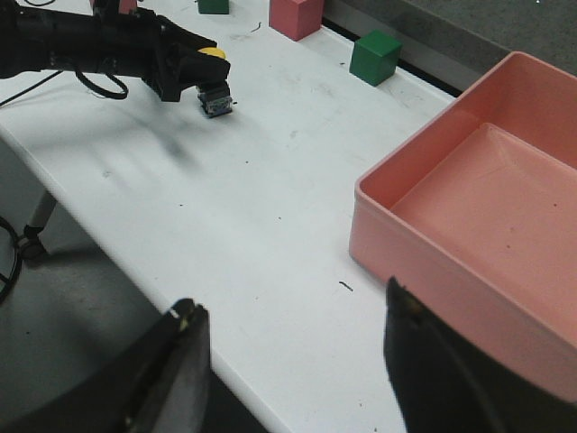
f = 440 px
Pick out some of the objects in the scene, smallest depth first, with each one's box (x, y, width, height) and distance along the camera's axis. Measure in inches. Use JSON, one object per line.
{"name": "pink plastic bin", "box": [350, 52, 227, 350], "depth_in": 19.4}
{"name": "green cube", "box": [349, 31, 53, 55], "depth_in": 23.6}

